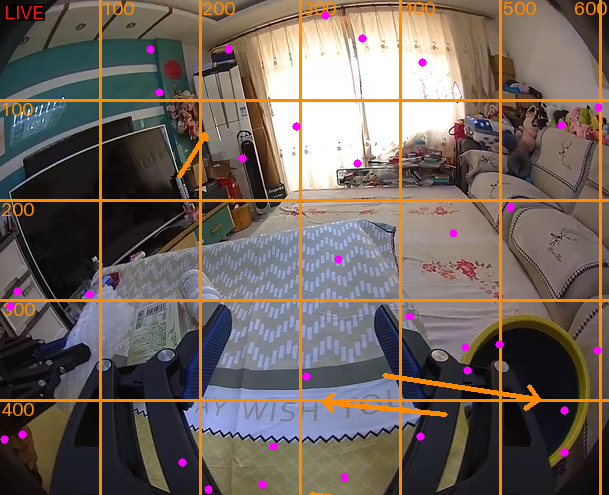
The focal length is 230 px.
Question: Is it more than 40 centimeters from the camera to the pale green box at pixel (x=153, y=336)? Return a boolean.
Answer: False

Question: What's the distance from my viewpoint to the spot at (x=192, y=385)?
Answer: 6.6 centimeters

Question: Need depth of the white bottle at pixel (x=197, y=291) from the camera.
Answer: 25.8 centimeters

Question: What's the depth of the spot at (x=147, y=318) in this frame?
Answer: 24.7 centimeters

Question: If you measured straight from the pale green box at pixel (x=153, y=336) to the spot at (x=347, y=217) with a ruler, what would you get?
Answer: 158.2 centimeters

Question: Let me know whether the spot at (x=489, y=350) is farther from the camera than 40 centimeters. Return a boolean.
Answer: False

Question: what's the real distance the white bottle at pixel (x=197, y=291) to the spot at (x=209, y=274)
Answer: 10.0 centimeters

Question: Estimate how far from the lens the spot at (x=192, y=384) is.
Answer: 6.6 centimeters

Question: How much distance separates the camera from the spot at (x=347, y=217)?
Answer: 168.3 centimeters

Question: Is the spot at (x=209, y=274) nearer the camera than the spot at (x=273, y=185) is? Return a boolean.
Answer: True

